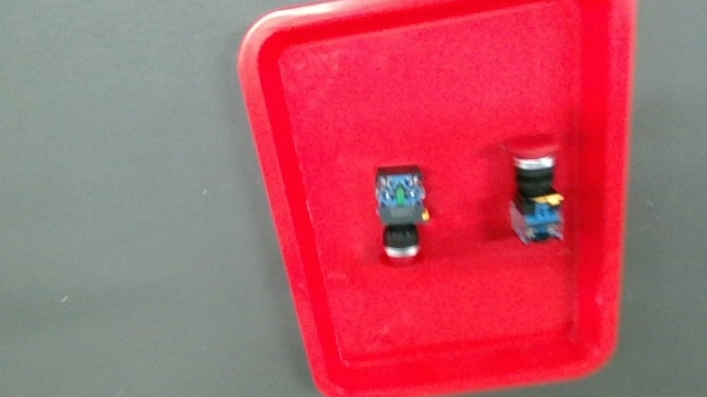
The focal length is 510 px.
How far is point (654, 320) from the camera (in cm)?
45.7
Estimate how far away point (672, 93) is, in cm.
37.7
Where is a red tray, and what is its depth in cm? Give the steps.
Pixel: (438, 75)
Endpoints: (274, 219), (626, 157)
Span in pixels = √((626 - 274)² + (219 - 157)²) = 357 px
Actual span ≈ 26.6 cm
Depth = focal length · actual span / span in pixels = 510 · 26.6 / 357 = 38.0 cm
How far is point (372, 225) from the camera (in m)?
0.422
